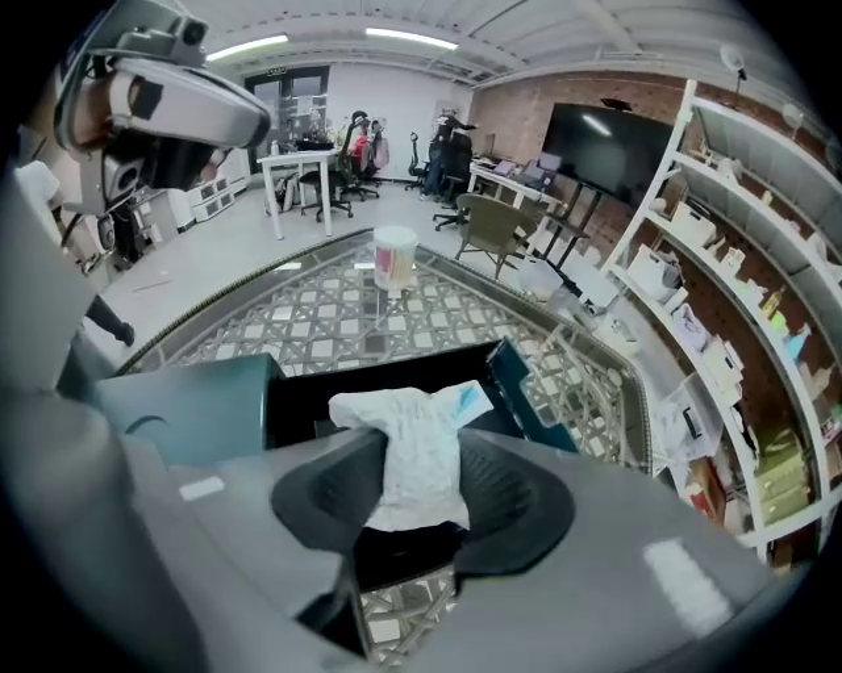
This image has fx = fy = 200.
**Question:** At which pixel can you see a white cup, and how far away, in mm?
**Answer:** column 392, row 259, 232 mm

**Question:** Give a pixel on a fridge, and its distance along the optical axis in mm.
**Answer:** I'd need a view that shows the fridge, and this one doesn't.

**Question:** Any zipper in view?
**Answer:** No

